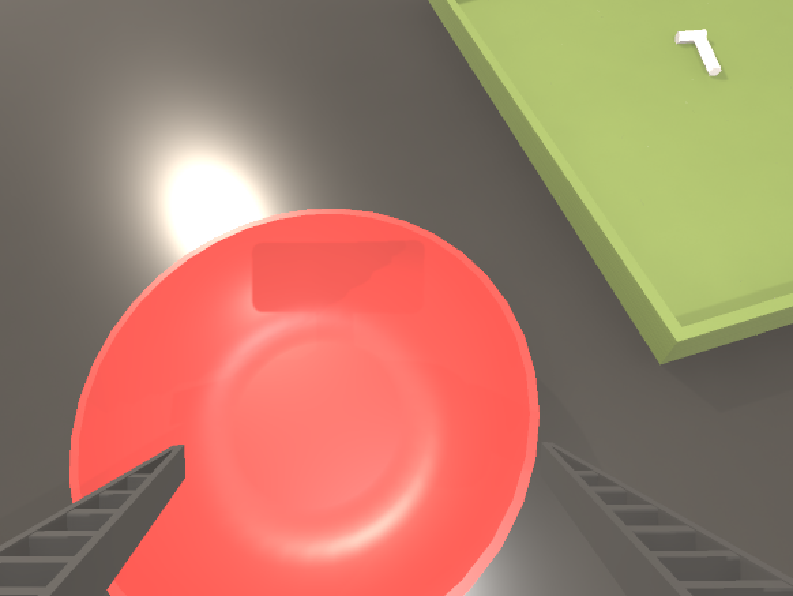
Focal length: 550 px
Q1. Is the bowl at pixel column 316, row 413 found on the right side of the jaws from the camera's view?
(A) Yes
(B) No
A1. (B)

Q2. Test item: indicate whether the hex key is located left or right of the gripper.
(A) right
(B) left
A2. (A)

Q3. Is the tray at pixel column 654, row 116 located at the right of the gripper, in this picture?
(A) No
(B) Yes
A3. (B)

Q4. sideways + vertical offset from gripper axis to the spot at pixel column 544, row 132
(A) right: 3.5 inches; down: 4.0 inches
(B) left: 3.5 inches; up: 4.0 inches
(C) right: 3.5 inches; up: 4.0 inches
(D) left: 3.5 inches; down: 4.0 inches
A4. (C)

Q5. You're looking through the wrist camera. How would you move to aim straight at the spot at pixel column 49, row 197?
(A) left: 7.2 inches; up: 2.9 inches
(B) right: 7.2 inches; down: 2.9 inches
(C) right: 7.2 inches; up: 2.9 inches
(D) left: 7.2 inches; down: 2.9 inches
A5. (A)

